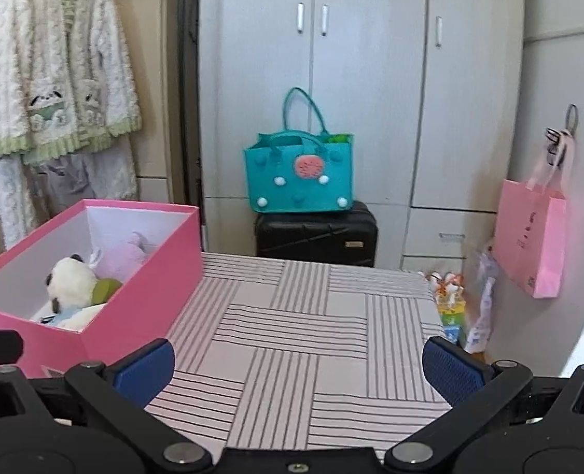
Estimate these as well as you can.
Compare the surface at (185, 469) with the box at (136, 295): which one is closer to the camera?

the surface at (185, 469)

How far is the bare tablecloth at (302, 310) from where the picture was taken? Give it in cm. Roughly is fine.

about 50 cm

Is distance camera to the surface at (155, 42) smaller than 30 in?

nope

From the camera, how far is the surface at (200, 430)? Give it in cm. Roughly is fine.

about 32 cm

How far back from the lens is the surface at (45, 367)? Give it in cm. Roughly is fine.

about 30 cm

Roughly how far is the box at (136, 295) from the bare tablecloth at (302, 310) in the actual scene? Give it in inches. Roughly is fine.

about 9 in

